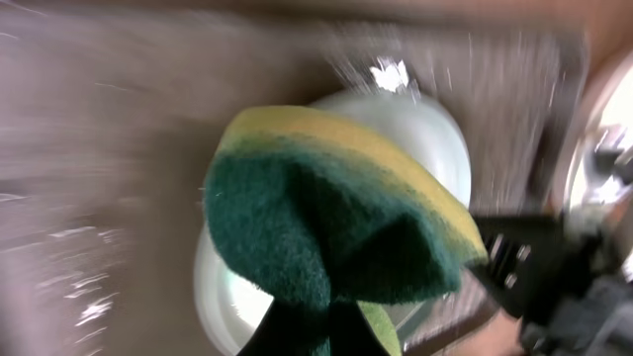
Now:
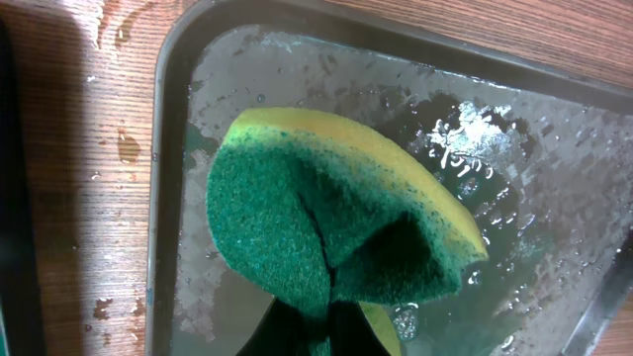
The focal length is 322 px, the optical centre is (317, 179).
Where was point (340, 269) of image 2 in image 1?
moved
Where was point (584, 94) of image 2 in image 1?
[465, 17]
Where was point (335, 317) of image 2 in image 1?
on the gripper
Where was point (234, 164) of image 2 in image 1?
moved
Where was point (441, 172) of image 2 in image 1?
hidden
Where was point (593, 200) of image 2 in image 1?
[498, 134]
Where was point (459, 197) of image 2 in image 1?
hidden
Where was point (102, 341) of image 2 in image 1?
out of view
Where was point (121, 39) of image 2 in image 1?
out of view
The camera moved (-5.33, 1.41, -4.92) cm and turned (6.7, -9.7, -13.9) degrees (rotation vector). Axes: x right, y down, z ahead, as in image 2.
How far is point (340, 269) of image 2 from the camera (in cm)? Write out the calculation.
Match in image 1: it moved, so can't triangulate
Depth ≈ 7.9 cm
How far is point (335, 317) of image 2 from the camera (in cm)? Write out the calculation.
Match in image 1: it moves with the camera, so can't triangulate
Depth ≈ 6.9 cm
